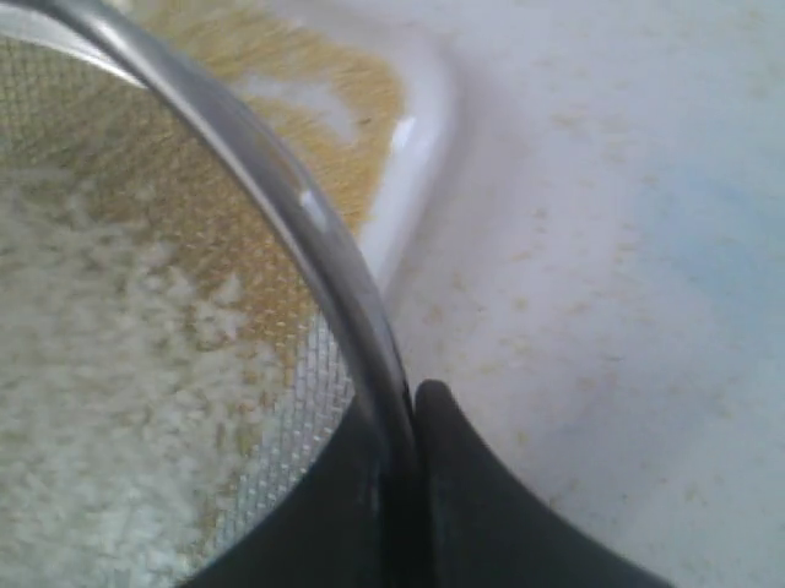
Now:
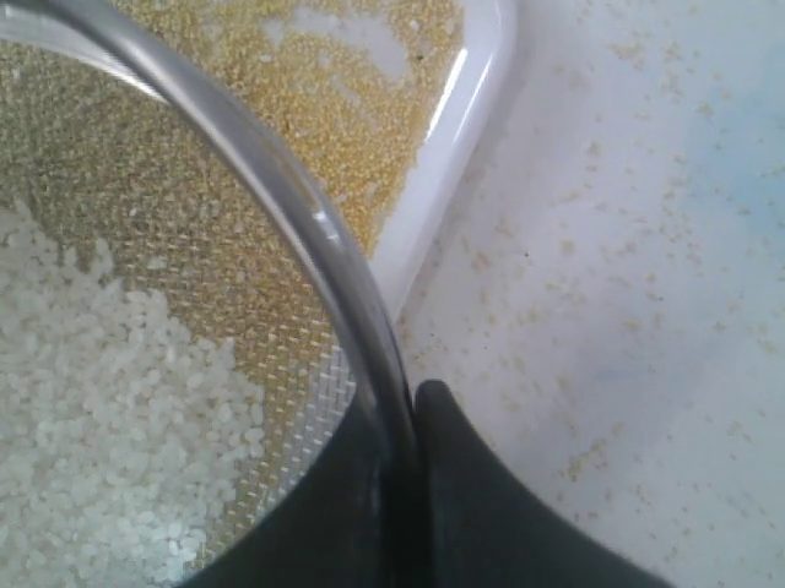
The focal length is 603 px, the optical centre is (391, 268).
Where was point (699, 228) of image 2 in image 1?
[650, 291]
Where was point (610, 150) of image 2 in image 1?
[560, 212]
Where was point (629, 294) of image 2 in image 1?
[581, 354]
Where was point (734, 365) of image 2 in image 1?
[687, 430]
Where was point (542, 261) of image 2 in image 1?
[494, 318]
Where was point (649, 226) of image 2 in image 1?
[599, 287]
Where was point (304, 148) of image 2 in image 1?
hidden
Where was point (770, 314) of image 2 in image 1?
[724, 379]
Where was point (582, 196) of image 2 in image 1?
[532, 256]
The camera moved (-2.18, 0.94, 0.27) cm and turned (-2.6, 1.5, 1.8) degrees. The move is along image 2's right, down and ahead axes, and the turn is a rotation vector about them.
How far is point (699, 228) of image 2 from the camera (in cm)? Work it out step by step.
Same point in image 1: (650, 291)
Lens distortion: small
With the camera's turn undone = (650, 291) rotated by (2.6, -1.5, -1.8) degrees = (632, 256)
Parallax in x = 632 - 699 = -67 px
Pixels from centre = 632 - 391 = 241 px
Depth = (focal length × move right - pixels from centre × move ahead) / parallax = (603 × (-2.18) - 241 × 0.27) / (-67) = (-1314.54 - 65.07) / (-67) = -1379.61 / (-67) = 20.6 cm
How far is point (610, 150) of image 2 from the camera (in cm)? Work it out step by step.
Same point in image 1: (560, 212)
Lens distortion: small
With the camera's turn undone = (560, 212) rotated by (2.6, -1.5, -1.8) degrees = (542, 180)
Parallax in x = 542 - 610 = -68 px
Pixels from centre = 542 - 391 = 151 px
Depth = (focal length × move right - pixels from centre × move ahead) / parallax = (603 × (-2.18) - 151 × 0.27) / (-68) = (-1314.54 - 40.77) / (-68) = -1355.31 / (-68) = 19.9 cm
